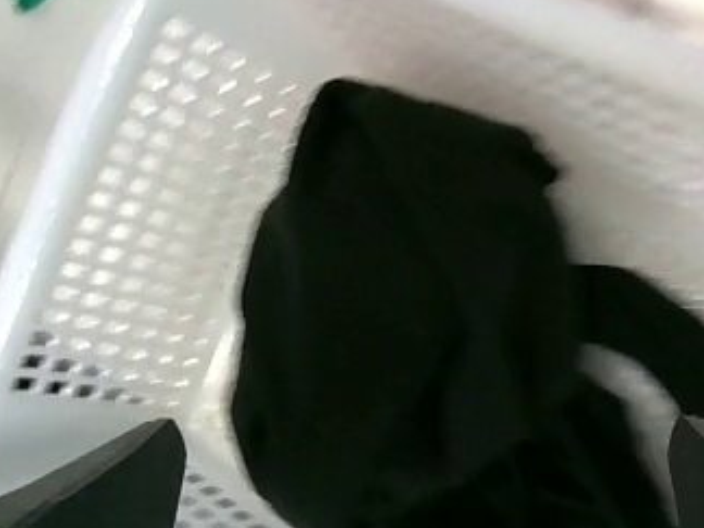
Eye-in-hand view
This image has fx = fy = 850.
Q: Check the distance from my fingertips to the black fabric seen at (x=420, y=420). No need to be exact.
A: 14cm
